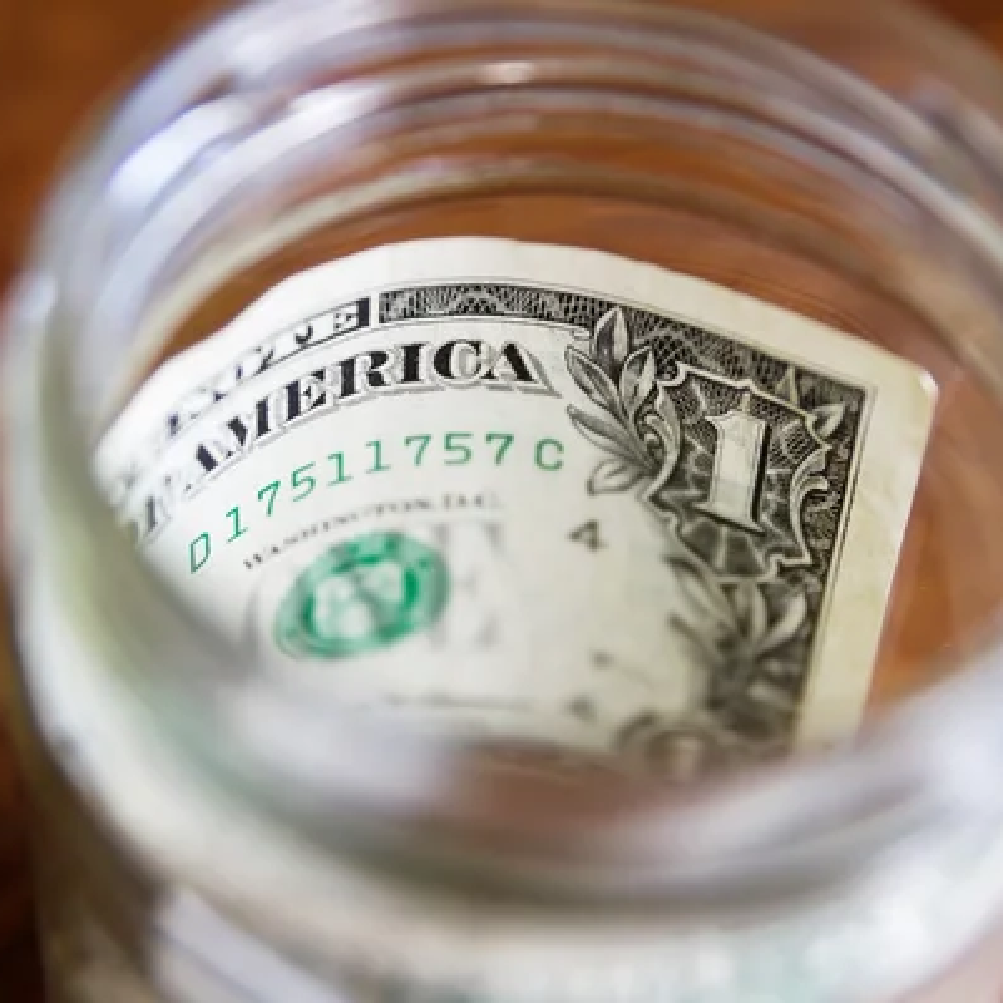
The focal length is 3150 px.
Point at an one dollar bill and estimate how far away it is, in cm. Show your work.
Location: (540, 495)
Edges: (104, 442), (893, 540)
Apparent size = √((893 − 104)² + (540 − 442)²) = 795 px
Real size ≈ 7.3 cm
Depth = focal length × real size / apparent size = 3150 × 7.3 / 795 = 28.9 cm
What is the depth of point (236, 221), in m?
0.278
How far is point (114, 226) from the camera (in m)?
0.250
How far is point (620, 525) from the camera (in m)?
0.294
